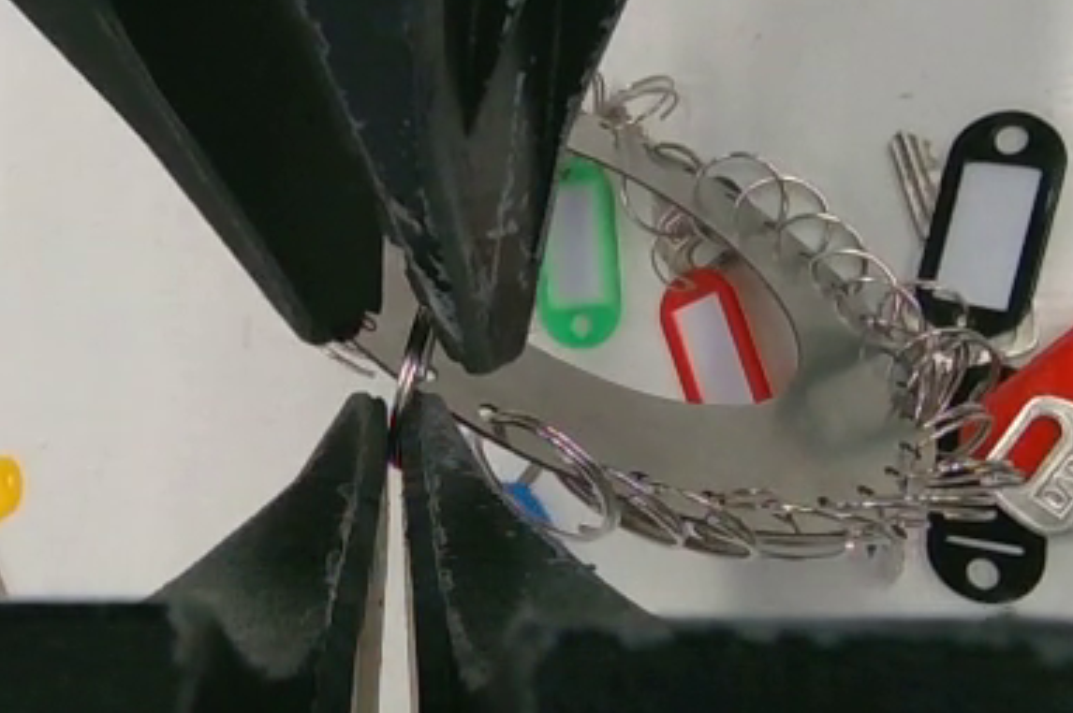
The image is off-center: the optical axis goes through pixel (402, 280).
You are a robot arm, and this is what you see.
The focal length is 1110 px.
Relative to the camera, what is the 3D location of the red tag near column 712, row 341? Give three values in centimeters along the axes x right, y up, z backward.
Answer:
(7.4, -1.4, -26.2)
